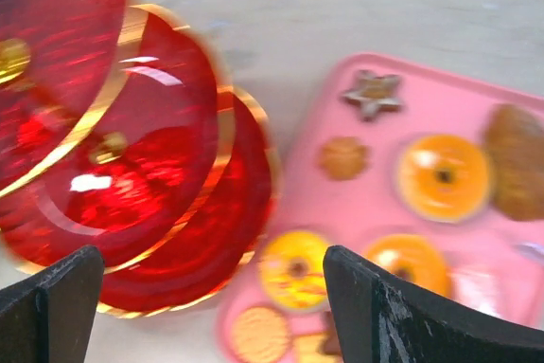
> What forward distance along the tool axis separates the fingertips from the pink tray at x=449, y=100?
(A) 18.7 inches (B) 8.6 inches
(B)
> right shift needed to reach the pink tray at x=449, y=100?
(A) No (B) Yes
(B)
